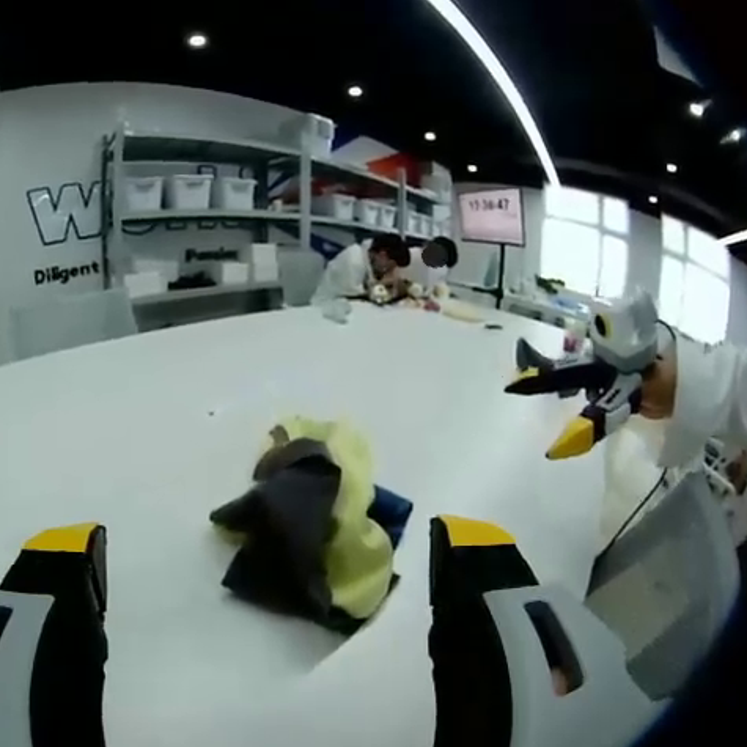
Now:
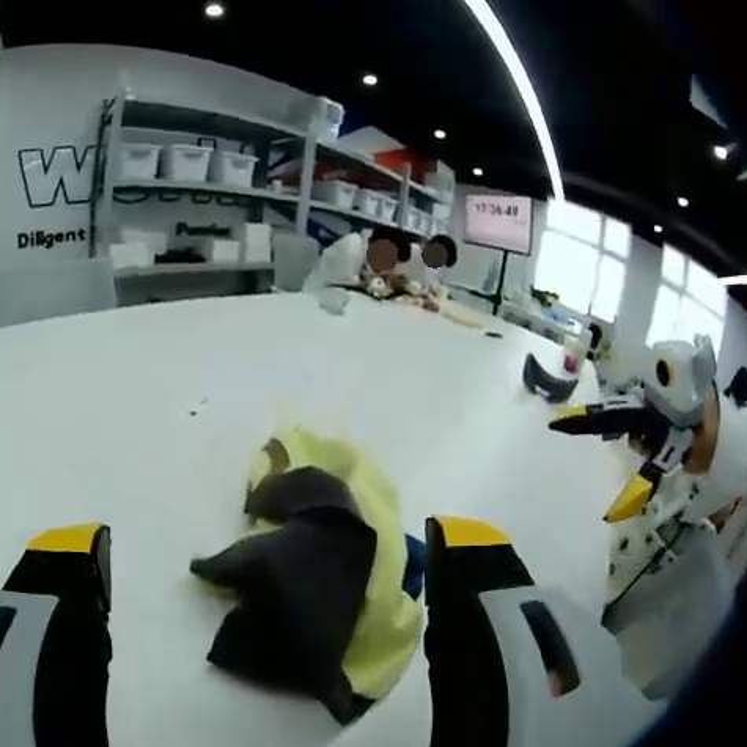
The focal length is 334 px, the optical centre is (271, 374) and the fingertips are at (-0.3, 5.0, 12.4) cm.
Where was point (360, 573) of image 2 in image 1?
[328, 499]
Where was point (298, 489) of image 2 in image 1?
[290, 452]
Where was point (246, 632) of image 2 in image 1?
[251, 564]
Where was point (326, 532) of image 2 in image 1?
[305, 472]
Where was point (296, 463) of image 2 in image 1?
[292, 437]
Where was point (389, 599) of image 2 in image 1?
[357, 525]
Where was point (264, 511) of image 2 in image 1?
[266, 473]
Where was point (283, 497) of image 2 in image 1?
[279, 460]
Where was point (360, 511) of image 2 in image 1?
[332, 457]
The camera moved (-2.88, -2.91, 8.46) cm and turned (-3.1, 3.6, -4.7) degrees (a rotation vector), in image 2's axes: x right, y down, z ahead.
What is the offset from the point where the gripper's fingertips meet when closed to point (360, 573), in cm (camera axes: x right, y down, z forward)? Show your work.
Match in image 1: (328, 499)
Lens distortion: too large to triangulate
Depth ≈ 15.6 cm
Right of the camera ≈ 4.9 cm
Down from the camera ≈ 11.0 cm
From the fingertips = (right, down, depth) - fingertips = (4.9, 11.0, 15.6) - (-0.3, 5.0, 12.4) = (5.2, 6.0, 3.2) cm
Would closing now pinch that exact spot? no
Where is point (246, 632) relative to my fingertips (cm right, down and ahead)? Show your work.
Match in image 1: (251, 564)
Lens distortion: too large to triangulate
Depth ≈ 17.3 cm
Right of the camera ≈ -1.7 cm
Down from the camera ≈ 17.2 cm
From the fingertips = (right, down, depth) - fingertips = (-1.7, 17.2, 17.3) - (-0.3, 5.0, 12.4) = (-1.4, 12.2, 4.9) cm
Would closing now pinch that exact spot? no
